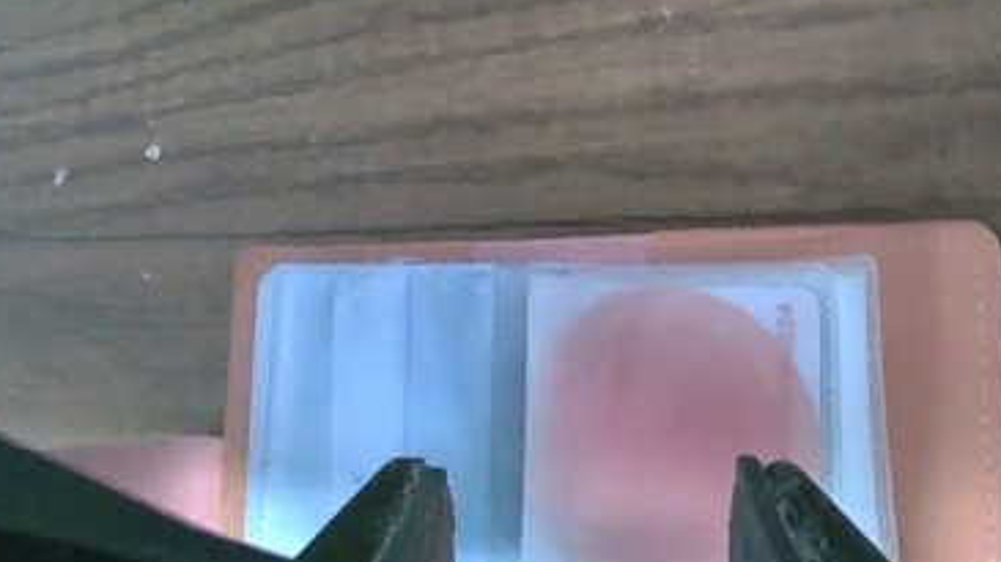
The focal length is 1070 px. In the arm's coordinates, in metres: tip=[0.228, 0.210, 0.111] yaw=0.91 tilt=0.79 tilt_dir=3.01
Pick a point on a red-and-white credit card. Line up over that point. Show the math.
Red-and-white credit card: at (673, 401)
Going straight down, the gripper lands at: (842, 465)
Gap right in the picture ≈ -0.028 m
Gap up in the picture ≈ 0.010 m
Picture right, in the arm's axes = (cos(yaw), sin(yaw)) = (cos(0.91), sin(0.91)) = (0.614, 0.790)
Picture up, in the arm's axes = (-sin(yaw), cos(yaw)) = (-0.790, 0.614)
Move = gap right × picture right + gap up × picture up = -0.028 × (0.614, 0.790) + 0.010 × (-0.790, 0.614) = (-0.025, -0.016) m
New position = tip + move = (0.228, 0.210) + (-0.025, -0.016) = (0.203, 0.194) m
Distance to move = √((-0.025)² + (-0.016)²) = 0.030 m
Already lined up (within 0.02 m)? 0.030 ≥ 0.02, so no
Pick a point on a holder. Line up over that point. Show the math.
Holder: at (953, 390)
Going straight down, the gripper lands at: (842, 465)
Gap right in the picture ≈ 0.017 m
Gap up in the picture ≈ 0.012 m
Picture right, in the arm's axes = (cos(yaw), sin(yaw)) = (cos(0.91), sin(0.91)) = (0.614, 0.790)
Picture up, in the arm's axes = (-sin(yaw), cos(yaw)) = (-0.790, 0.614)
Move = gap right × picture right + gap up × picture up = 0.017 × (0.614, 0.790) + 0.012 × (-0.790, 0.614) = (0.001, 0.021) m
New position = tip + move = (0.228, 0.210) + (0.001, 0.021) = (0.229, 0.231) m
Distance to move = √(0.001² + 0.021²) = 0.021 m
Already lined up (within 0.02 m)? 0.021 ≥ 0.02, so no
